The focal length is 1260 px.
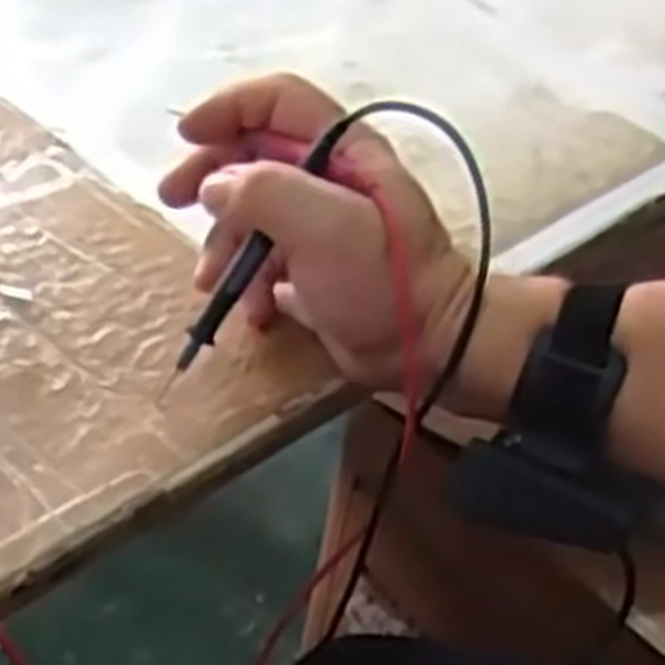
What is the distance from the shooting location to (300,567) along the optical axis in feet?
4.637

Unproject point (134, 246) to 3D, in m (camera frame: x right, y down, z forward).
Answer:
(-0.091, -0.039, 0.581)

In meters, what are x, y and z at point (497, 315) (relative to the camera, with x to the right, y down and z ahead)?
(0.062, -0.006, 0.484)

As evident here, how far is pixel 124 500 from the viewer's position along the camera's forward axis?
18.36 inches

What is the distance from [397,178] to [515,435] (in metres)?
0.109

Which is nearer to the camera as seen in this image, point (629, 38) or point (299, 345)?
point (299, 345)

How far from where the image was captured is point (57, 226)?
58.3cm

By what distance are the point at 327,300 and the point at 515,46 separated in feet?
1.105

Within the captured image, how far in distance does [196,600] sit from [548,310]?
3.020ft

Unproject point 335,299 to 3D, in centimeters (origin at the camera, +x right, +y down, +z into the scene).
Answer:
(0.1, -1.2, 47.6)

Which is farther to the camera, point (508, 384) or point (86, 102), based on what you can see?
point (86, 102)

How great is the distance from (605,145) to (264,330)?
0.253 metres

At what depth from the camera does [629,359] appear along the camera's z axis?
0.466 meters

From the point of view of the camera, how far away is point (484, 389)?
19.47 inches

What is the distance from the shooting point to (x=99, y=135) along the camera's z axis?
0.645m

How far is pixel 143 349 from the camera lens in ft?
1.730

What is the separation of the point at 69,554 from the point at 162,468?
0.053 meters

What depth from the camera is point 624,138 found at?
2.315ft

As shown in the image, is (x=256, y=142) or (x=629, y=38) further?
(x=629, y=38)

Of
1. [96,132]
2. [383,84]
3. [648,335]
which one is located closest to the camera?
[648,335]

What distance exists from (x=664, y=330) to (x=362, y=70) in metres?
0.320

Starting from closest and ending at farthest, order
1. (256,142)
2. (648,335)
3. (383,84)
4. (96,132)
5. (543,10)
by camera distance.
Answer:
(648,335) < (256,142) < (96,132) < (383,84) < (543,10)

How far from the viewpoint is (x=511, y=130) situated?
0.701m
